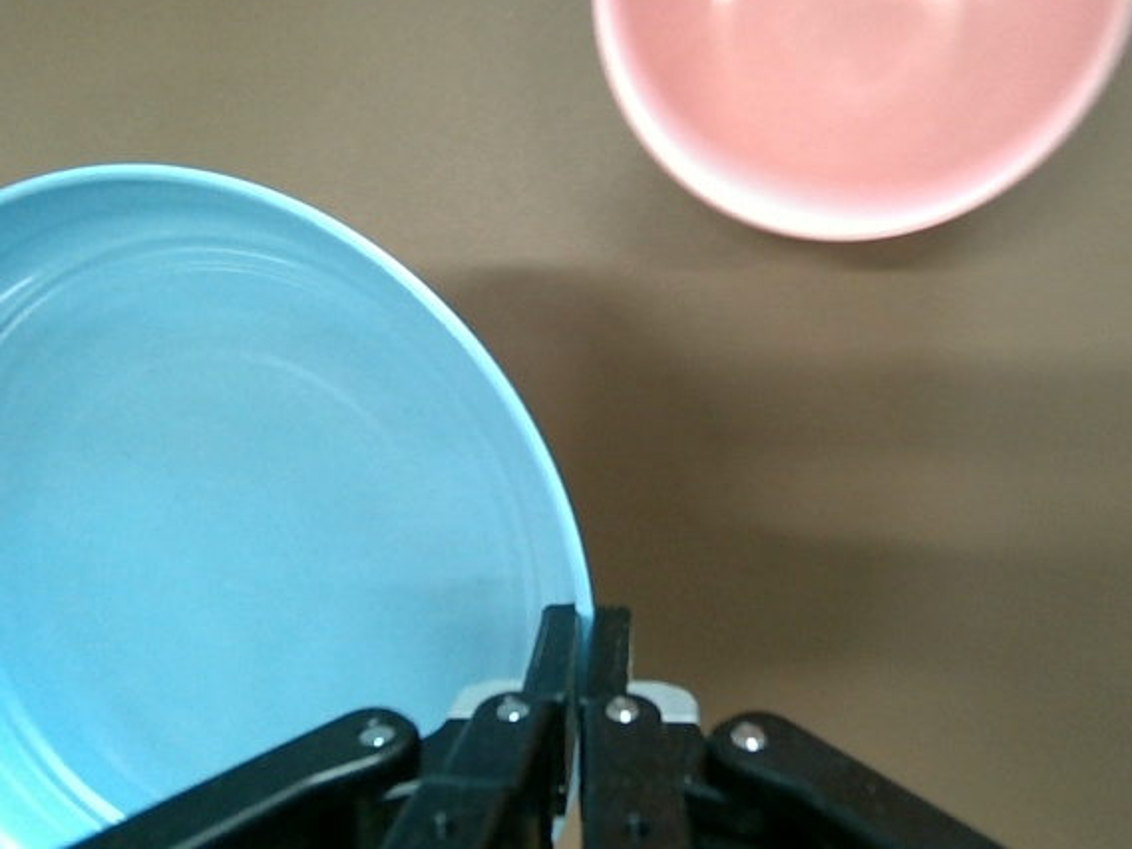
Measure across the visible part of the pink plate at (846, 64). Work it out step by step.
Actual span ≈ 12.8 cm
Edges: (605, 67), (1113, 67)
Apparent span = 1113 - 605 = 508 px
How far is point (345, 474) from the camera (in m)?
0.179
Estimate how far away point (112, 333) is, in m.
0.176
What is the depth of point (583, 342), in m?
0.270
